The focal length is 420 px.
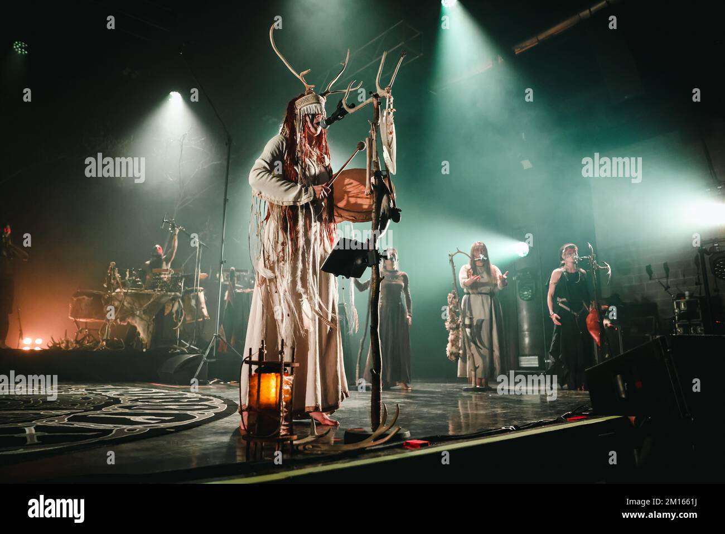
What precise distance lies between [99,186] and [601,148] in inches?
376

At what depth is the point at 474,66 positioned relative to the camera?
8133 millimetres

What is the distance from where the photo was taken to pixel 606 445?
254 centimetres

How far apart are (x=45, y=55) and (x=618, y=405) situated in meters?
9.61

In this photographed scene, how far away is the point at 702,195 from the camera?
6.91m

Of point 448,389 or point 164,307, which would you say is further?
point 164,307

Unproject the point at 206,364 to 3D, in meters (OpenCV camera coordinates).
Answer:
(-2.12, 1.32, 5.73)

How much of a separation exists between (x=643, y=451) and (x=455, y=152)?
25.2ft

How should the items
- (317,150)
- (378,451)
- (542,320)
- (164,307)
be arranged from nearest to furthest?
(378,451), (317,150), (164,307), (542,320)

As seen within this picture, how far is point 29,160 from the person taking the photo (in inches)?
286

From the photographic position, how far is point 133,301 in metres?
6.74

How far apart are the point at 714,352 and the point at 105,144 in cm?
918

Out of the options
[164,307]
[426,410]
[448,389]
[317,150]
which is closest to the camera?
[317,150]

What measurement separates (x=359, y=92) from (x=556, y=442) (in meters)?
8.27

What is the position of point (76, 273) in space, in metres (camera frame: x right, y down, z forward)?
(-4.98, 0.12, 7.36)

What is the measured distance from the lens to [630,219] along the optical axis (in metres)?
7.68

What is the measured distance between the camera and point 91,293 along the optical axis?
7.07m

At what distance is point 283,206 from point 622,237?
7.53 metres

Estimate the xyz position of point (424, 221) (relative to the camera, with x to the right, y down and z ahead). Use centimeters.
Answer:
(138, -102, 947)

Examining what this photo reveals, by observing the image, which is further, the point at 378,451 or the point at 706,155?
the point at 706,155

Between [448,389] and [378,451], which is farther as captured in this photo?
[448,389]

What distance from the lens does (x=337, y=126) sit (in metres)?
9.12

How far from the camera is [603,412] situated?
272 cm
